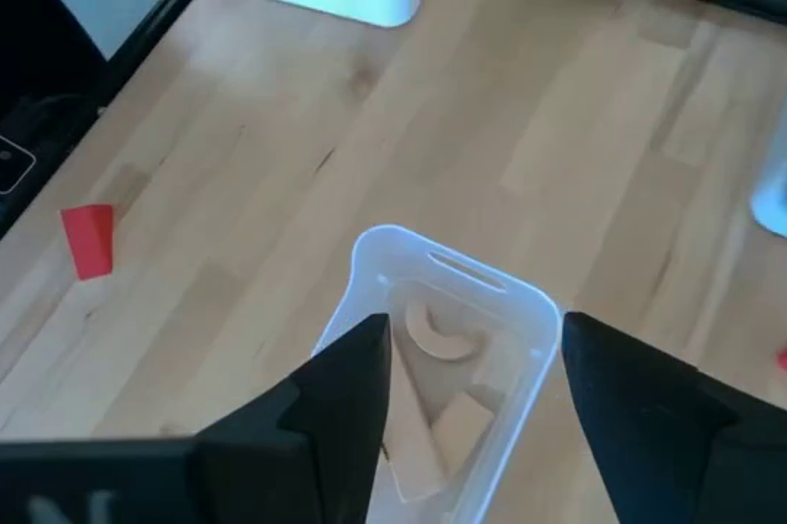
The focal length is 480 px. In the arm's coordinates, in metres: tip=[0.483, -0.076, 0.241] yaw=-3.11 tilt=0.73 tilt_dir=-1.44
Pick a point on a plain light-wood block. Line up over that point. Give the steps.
Plain light-wood block: at (463, 421)
Where the gripper would land: (483, 406)
Gap right in the picture ≈ -0.013 m
Gap up in the picture ≈ -0.010 m
Picture right, in the arm's axes = (cos(yaw), sin(yaw)) = (cos(-3.11), sin(-3.11)) = (-1.000, -0.032)
Picture up, in the arm's axes = (-sin(yaw), cos(yaw)) = (0.032, -1.000)
Move = gap right * picture right + gap up * picture up = -0.013 * (-1.000, -0.032) + (-0.010) * (0.032, -1.000) = (0.013, 0.010) m
Goal = tip + move = (0.483, -0.076) + (0.013, 0.010) = (0.496, -0.066) m
Length of the move = sqrt(0.013^2 + 0.010^2) = 0.016 m
Lined up before the move (within 0.02 m)? 0.016 < 0.02, so yes
